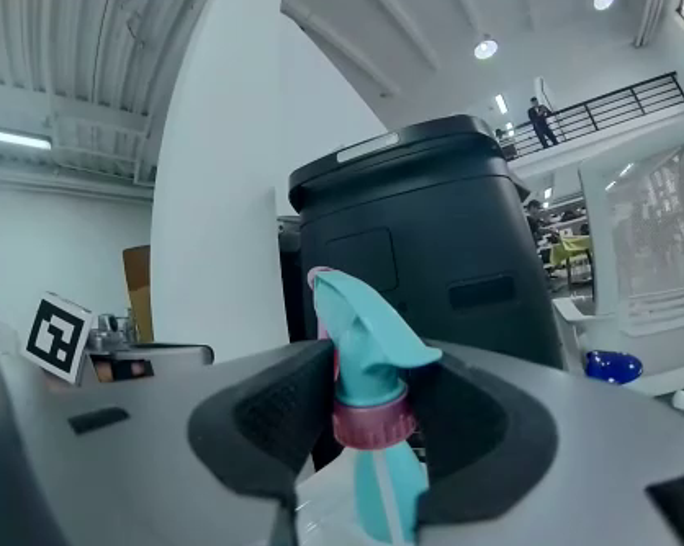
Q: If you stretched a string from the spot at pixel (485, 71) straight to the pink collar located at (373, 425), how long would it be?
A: Roughly 636.5 centimeters in a straight line.
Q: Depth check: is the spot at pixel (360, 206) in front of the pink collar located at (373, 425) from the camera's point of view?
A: No.
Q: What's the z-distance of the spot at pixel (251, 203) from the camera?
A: 51.0 centimeters or so.
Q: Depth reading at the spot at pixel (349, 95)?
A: Roughly 251.9 centimeters from the viewpoint.
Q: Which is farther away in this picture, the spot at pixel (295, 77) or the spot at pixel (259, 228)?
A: It's the spot at pixel (295, 77).
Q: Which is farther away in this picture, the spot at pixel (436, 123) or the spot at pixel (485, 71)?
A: The spot at pixel (485, 71) lies farther out.
